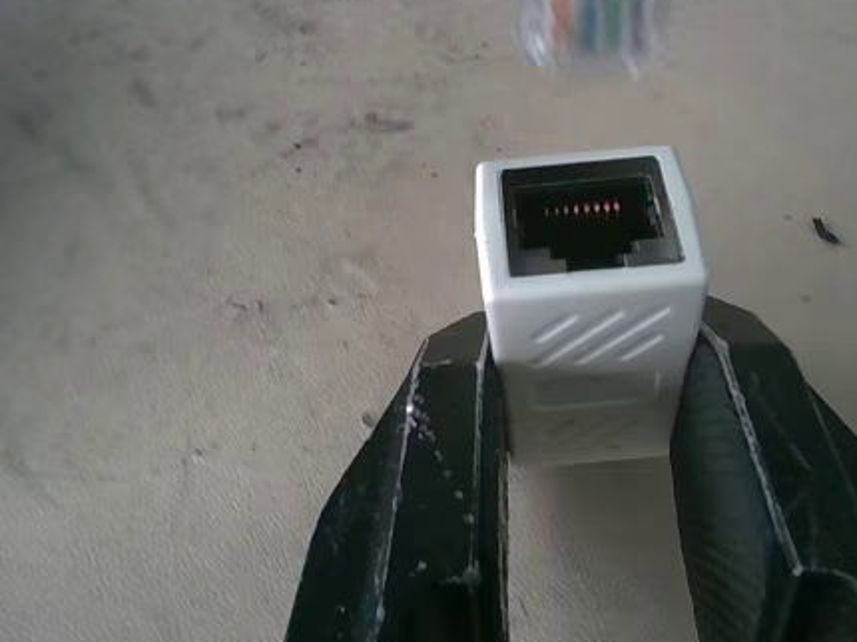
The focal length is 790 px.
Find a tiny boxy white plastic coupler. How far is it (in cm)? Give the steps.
Pixel: (588, 304)
Edge pixels: (486, 317), (707, 296)
Apparent size = sqrt((707 - 486)^2 + (317 - 296)^2) = 222 px
True size ≈ 2.1 cm
Depth = focal length * true size / apparent size = 790 * 2.1 / 222 = 7.5 cm
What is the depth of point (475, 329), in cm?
8.8
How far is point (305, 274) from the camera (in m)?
0.119
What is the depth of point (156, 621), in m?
0.093
